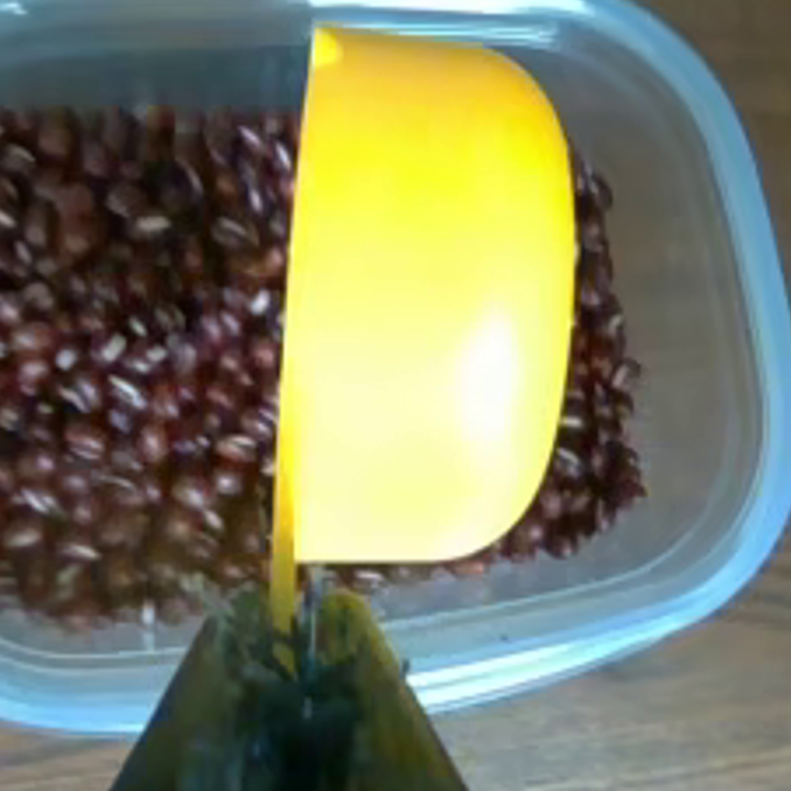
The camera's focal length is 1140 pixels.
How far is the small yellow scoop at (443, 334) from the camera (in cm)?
9.9
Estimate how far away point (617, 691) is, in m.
0.25
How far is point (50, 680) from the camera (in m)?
0.16
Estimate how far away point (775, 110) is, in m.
0.30
